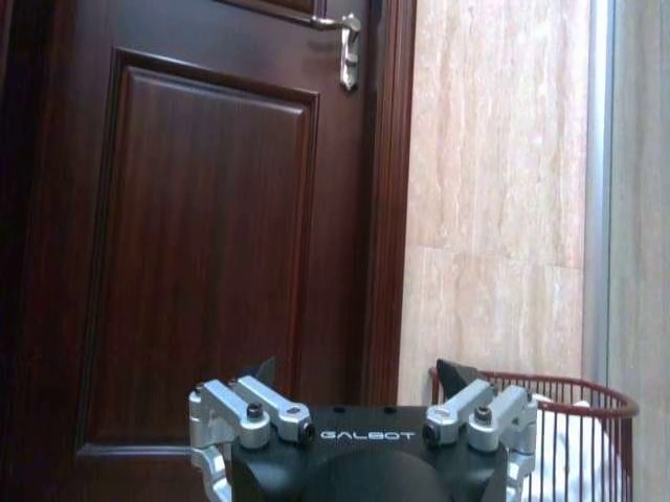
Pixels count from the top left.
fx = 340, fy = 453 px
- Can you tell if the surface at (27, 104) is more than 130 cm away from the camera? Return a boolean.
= False
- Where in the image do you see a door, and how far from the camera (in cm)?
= (200, 231), 73.6 cm
